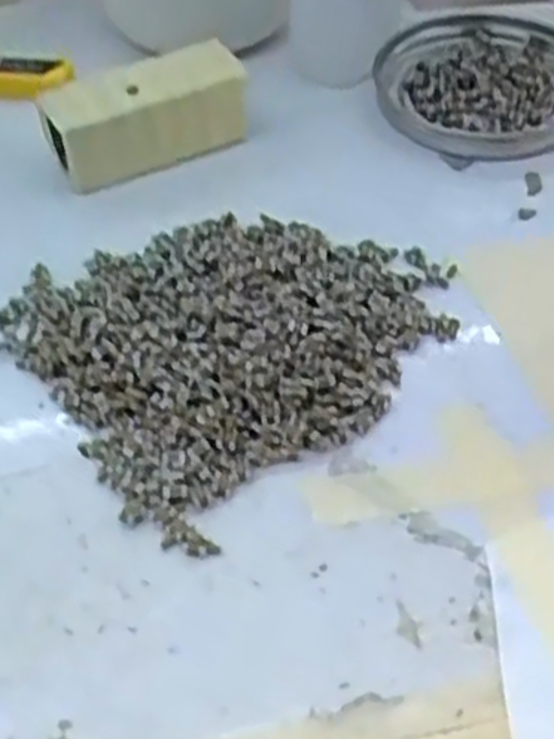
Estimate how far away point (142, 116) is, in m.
0.334
